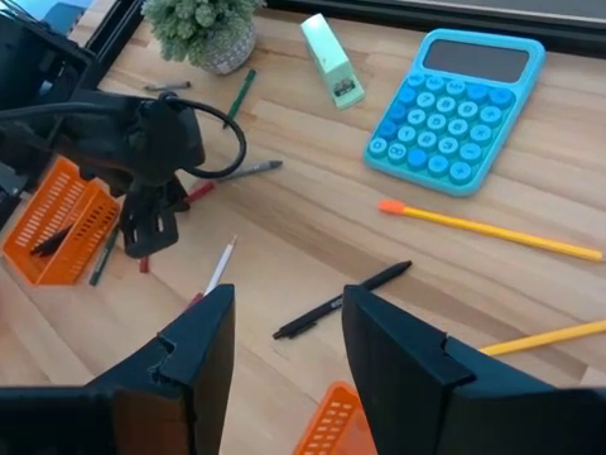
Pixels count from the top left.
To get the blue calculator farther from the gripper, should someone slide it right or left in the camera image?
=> right
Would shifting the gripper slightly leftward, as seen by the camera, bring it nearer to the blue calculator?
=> no
